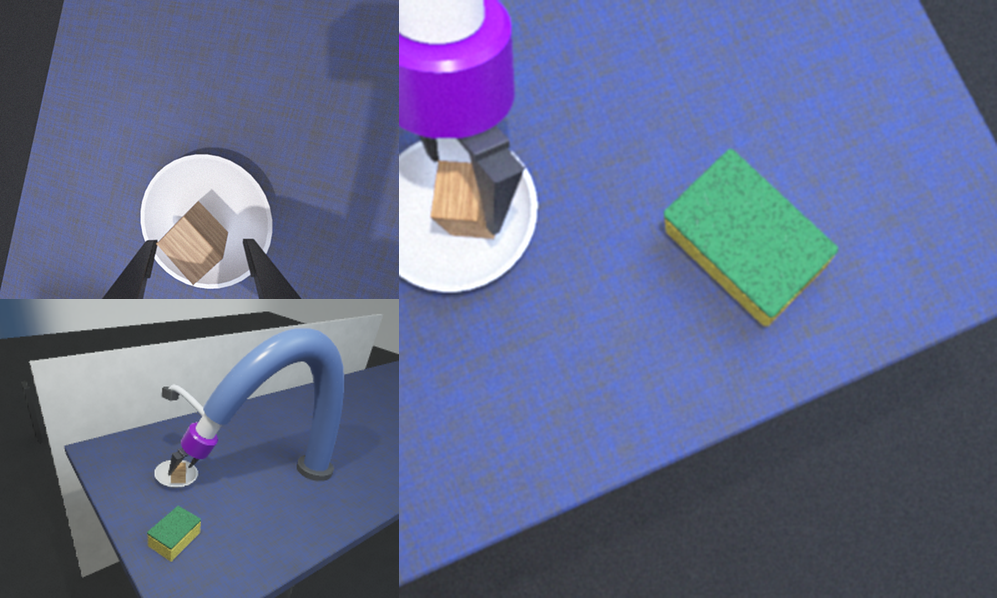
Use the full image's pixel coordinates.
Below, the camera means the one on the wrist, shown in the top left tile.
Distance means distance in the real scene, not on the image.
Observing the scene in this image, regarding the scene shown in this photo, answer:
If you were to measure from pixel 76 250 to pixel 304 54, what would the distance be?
27.4 centimetres

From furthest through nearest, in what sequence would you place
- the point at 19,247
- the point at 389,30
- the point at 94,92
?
1. the point at 19,247
2. the point at 94,92
3. the point at 389,30

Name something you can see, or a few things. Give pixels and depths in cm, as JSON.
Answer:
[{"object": "bowl", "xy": [220, 200], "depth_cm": 17.7}, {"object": "block", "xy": [195, 243], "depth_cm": 13.7}]

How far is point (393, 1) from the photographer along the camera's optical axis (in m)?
0.153

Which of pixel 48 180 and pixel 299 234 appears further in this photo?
pixel 48 180

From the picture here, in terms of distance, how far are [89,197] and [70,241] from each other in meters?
0.051

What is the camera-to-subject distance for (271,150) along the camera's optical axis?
0.172 metres

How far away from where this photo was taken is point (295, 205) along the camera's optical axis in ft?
0.553

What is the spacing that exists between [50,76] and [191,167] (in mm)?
177

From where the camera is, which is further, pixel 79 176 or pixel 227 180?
pixel 79 176

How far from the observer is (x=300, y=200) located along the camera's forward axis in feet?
0.550

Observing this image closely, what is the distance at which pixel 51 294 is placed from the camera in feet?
0.721

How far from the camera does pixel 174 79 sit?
189 mm

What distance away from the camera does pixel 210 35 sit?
18.2 cm

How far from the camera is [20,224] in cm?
22.7

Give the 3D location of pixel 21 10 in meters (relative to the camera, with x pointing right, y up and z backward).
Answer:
(-1.105, 0.865, -1.317)

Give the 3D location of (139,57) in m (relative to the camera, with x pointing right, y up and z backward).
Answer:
(-0.055, 0.085, -0.196)

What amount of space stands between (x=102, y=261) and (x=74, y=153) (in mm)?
110
